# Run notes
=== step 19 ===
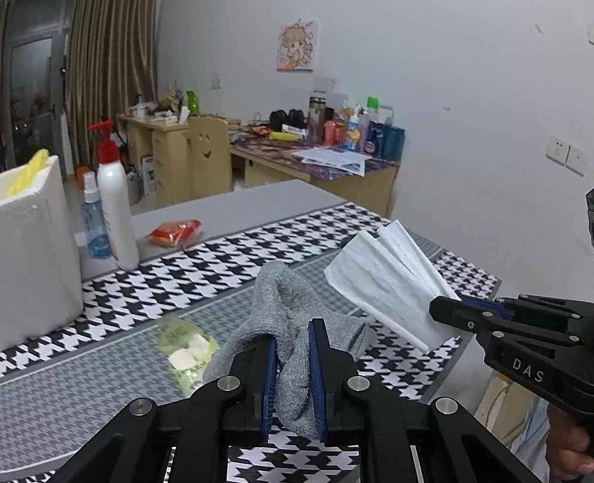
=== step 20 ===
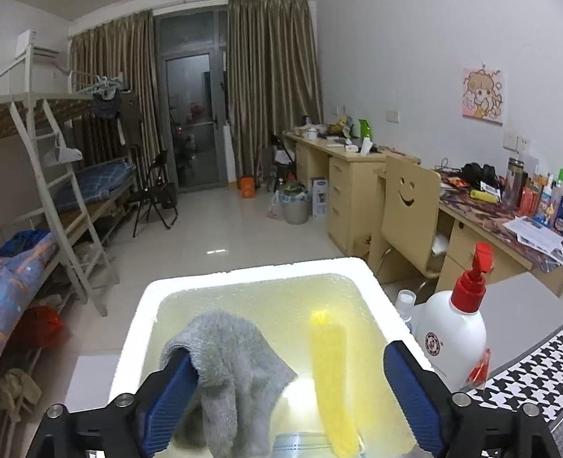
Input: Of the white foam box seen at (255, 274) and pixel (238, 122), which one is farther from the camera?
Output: Pixel (238, 122)
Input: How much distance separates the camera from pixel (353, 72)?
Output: 2402 millimetres
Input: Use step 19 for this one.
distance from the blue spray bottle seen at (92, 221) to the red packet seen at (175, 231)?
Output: 131 millimetres
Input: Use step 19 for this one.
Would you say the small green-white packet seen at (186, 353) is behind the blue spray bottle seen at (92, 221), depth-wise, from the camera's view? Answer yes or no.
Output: No
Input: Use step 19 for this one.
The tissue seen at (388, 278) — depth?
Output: 223 millimetres
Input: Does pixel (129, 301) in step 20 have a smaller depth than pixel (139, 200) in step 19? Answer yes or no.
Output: Yes
